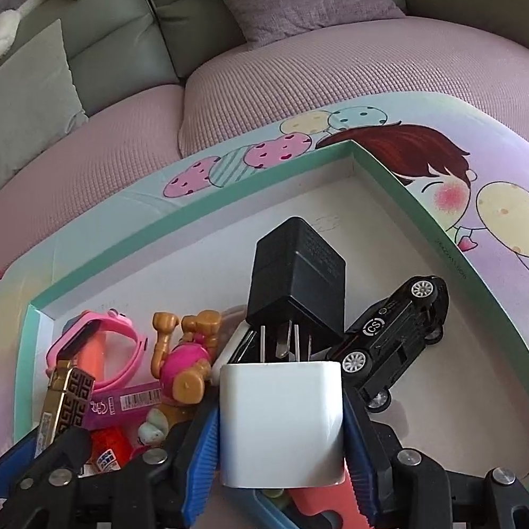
[INFO] the white charger located at (279, 410) width estimate: 4 centimetres
[INFO] depth to the pink watch: 18 centimetres
[INFO] depth to the white charger located at (279, 410): 10 centimetres
[INFO] range the pink watch located at (87, 324) to the black toy car located at (382, 343): 17 centimetres
